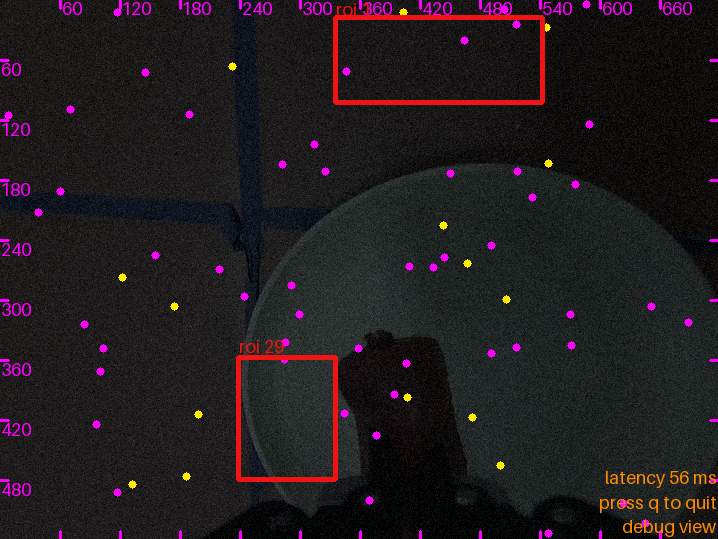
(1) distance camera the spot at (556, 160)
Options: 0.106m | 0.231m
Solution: 0.231m
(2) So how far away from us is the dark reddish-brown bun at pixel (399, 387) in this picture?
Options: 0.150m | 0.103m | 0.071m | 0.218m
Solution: 0.150m
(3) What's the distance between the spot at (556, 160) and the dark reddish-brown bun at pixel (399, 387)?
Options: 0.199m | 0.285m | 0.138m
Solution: 0.138m
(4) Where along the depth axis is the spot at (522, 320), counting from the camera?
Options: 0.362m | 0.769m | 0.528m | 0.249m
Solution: 0.249m
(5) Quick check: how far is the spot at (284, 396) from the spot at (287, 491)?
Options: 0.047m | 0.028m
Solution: 0.047m
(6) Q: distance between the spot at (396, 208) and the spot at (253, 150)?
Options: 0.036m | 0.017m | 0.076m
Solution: 0.076m
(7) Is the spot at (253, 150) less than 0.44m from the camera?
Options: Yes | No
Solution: Yes
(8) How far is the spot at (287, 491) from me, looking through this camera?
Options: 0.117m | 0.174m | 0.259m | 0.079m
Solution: 0.259m
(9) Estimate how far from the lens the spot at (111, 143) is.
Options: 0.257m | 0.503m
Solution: 0.257m
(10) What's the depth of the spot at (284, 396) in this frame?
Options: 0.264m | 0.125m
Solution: 0.264m
